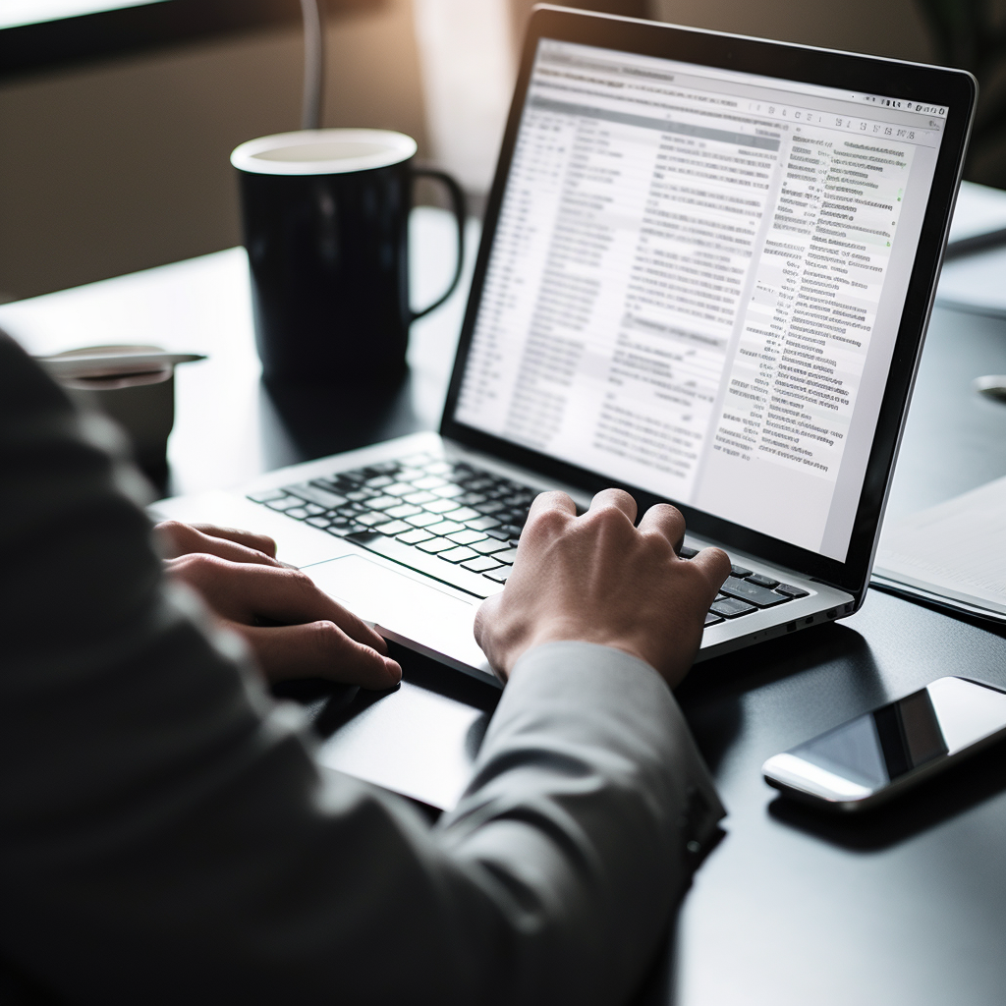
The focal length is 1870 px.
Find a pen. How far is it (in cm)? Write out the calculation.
Location: (112, 363)
Opposite edges: (43, 366), (204, 359)
Size in the image = √((204 − 43)² + (366 − 359)²) = 161 px
True size ≈ 7.0 cm
Distance = focal length × true size ÷ size in the image = 1870 × 7.0 ÷ 161 = 81.3 cm
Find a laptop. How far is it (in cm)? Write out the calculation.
Location: (661, 332)
Opposite edges: (365, 616), (932, 67)
Size in the image = √((932 − 365)² + (616 − 67)²) = 789 px
True size ≈ 30.0 cm
Distance = focal length × true size ÷ size in the image = 1870 × 30.0 ÷ 789 = 71.1 cm
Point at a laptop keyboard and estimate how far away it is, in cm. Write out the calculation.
Location: (458, 527)
Opposite edges: (252, 494), (804, 594)
Size in the image = √((804 − 252)² + (594 − 494)²) = 561 px
True size ≈ 22.0 cm
Distance = focal length × true size ÷ size in the image = 1870 × 22.0 ÷ 561 = 73.3 cm
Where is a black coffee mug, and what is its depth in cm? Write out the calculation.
Location: (333, 251)
Opposite edges: (333, 129), (337, 384)
Size in the image = √((337 − 333)² + (384 − 129)²) = 255 px
True size ≈ 12.1 cm
Distance = focal length × true size ÷ size in the image = 1870 × 12.1 ÷ 255 = 88.7 cm
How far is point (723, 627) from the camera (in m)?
0.640
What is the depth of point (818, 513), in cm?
67.1
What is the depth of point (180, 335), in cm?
98.5
